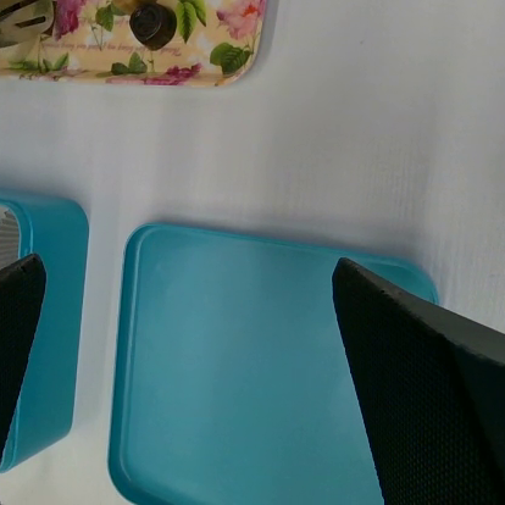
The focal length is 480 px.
### How far into the scene is the chocolate @ (154, 22), counting from the camera, in centimetres?
28.9

### What's the chocolate @ (154, 22)'s width, in centimetres?
2.7

### Tell me the distance between the camera and the teal box @ (51, 223). In centimetres, please.
31.2

